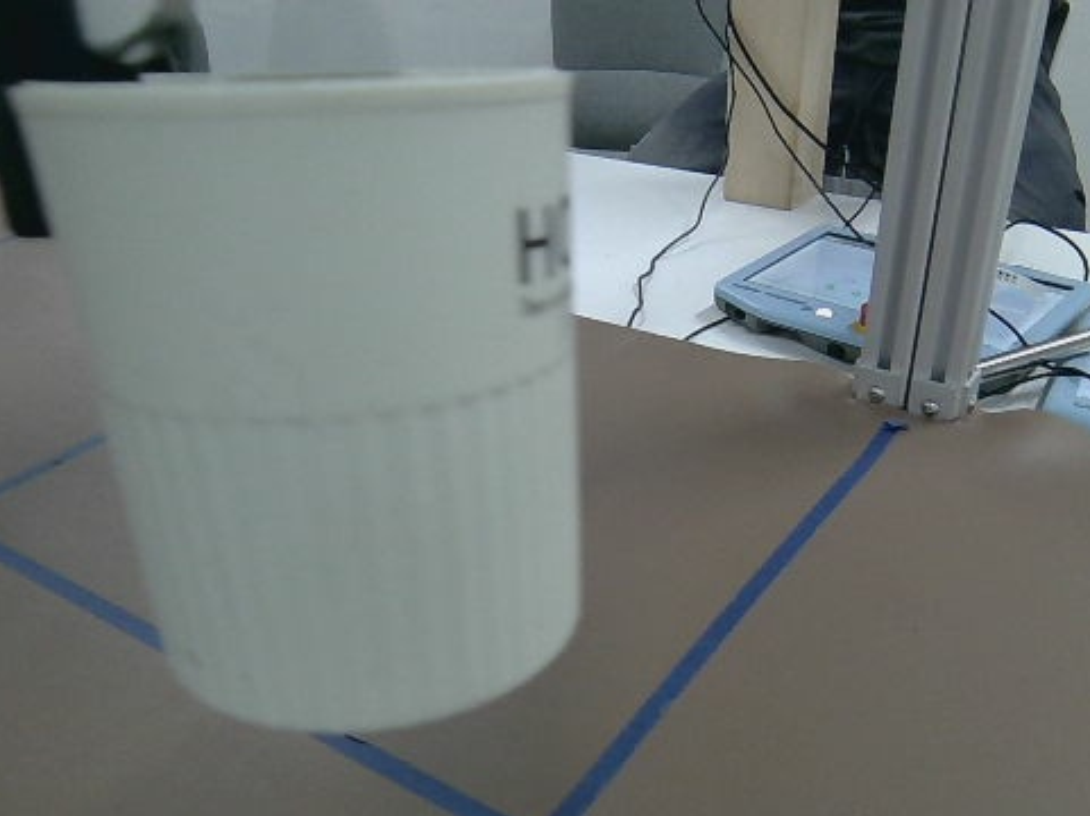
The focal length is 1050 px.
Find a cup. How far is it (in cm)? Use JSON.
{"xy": [318, 266], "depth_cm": 13.7}
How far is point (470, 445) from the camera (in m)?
0.158
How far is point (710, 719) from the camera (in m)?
0.423
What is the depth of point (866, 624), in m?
0.470
